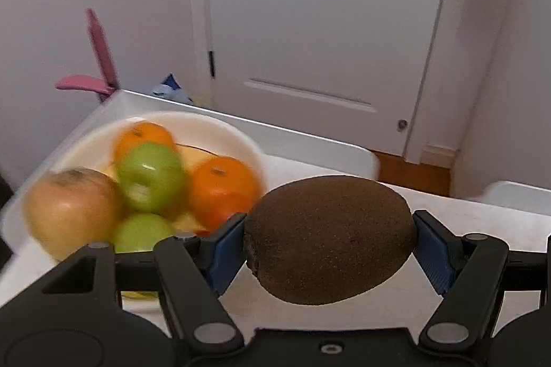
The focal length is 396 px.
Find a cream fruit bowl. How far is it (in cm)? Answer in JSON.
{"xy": [237, 142], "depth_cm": 34.7}
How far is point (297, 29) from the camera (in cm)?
127.4
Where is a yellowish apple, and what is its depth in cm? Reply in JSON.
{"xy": [70, 214], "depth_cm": 20.7}
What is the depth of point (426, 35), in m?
1.178
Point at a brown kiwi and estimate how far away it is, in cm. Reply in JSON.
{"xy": [332, 240], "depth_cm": 12.1}
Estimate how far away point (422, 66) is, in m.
1.250
